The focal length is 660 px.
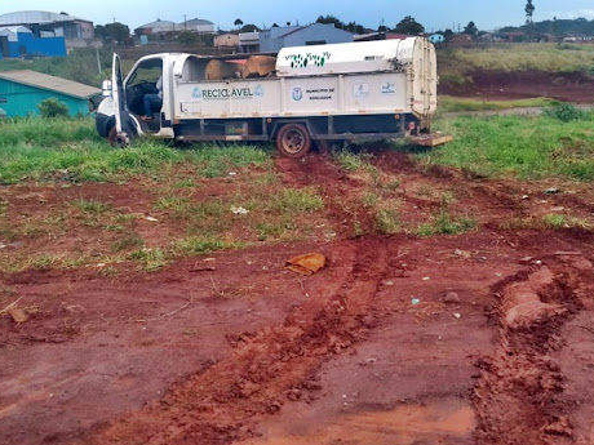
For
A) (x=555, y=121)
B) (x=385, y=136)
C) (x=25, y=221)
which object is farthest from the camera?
(x=555, y=121)

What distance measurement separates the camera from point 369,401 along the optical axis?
3.83m

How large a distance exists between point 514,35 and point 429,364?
66493 mm

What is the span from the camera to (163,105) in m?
14.0

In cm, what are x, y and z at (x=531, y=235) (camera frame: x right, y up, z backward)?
(252, -14, -709)

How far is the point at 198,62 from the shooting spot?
14198 millimetres

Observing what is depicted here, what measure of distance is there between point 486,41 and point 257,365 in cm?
5442

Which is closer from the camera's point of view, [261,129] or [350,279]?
[350,279]

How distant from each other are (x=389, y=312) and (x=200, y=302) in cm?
154

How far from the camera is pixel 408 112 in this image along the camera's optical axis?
12.3 metres

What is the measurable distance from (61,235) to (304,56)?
692 centimetres

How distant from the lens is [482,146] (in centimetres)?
1310

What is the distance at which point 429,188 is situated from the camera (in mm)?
9895

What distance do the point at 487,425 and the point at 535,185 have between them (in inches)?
272

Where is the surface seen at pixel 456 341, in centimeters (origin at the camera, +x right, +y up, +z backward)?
(110, -82, -455)

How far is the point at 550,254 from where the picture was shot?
6417mm

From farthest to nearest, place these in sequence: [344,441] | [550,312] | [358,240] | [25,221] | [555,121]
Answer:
[555,121], [25,221], [358,240], [550,312], [344,441]

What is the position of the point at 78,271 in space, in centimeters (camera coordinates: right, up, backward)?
(-212, -47, -634)

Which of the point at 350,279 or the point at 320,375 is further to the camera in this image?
the point at 350,279

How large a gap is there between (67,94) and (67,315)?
26.7m

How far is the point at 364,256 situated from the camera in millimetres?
6535

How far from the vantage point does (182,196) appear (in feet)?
31.4

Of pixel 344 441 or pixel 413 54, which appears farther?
pixel 413 54
